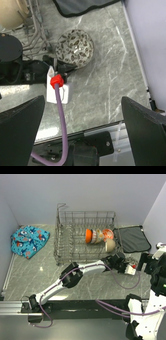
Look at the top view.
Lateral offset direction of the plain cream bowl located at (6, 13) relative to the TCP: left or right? left
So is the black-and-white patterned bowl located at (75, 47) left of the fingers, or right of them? left
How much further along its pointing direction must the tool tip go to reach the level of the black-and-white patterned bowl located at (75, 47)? 11.1 in
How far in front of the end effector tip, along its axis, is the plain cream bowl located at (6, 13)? 10.3 in
